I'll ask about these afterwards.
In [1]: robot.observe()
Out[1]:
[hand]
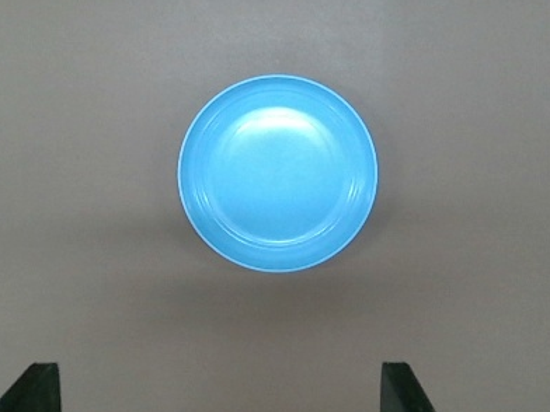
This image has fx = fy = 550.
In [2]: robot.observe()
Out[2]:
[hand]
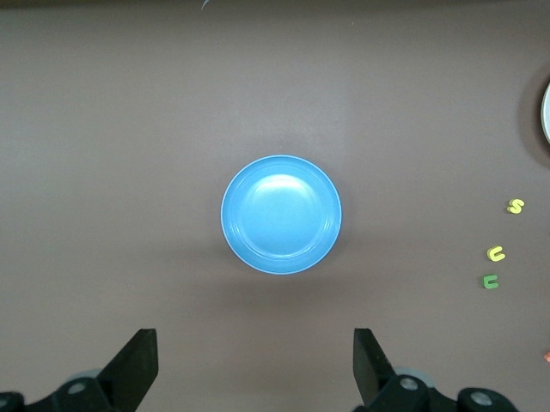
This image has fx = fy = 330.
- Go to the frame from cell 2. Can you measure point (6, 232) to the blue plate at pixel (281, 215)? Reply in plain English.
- That's roughly 18.9 in.
